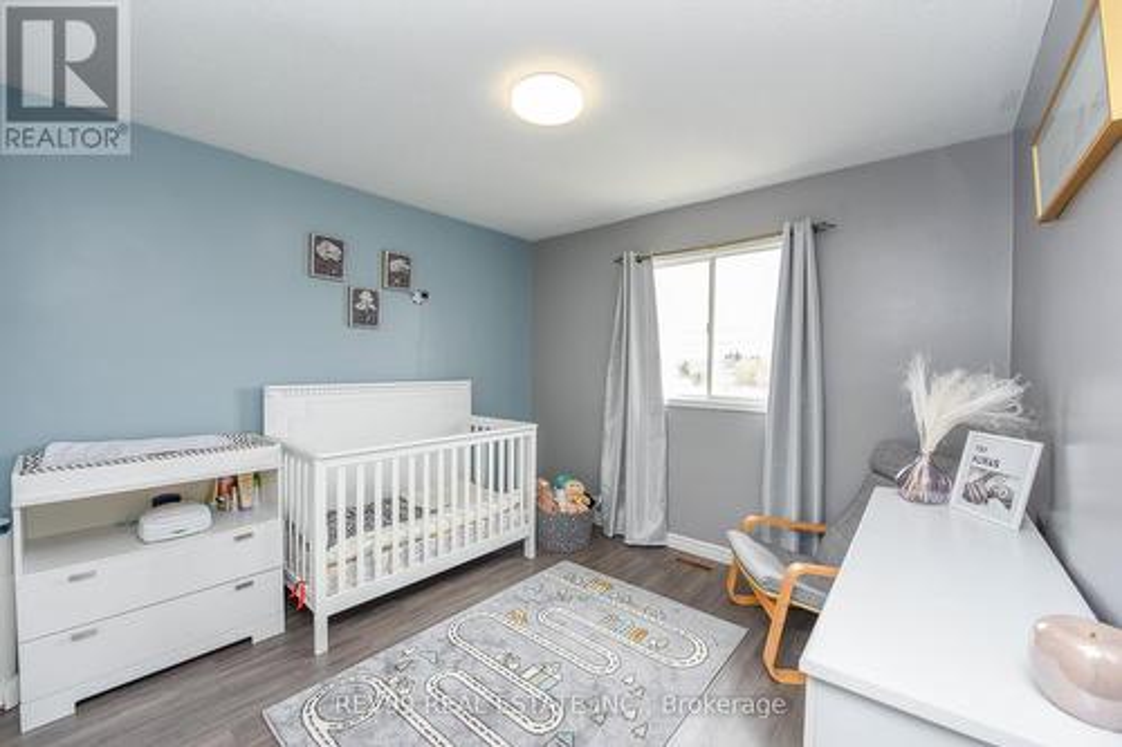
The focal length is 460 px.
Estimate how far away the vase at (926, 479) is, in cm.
170.7
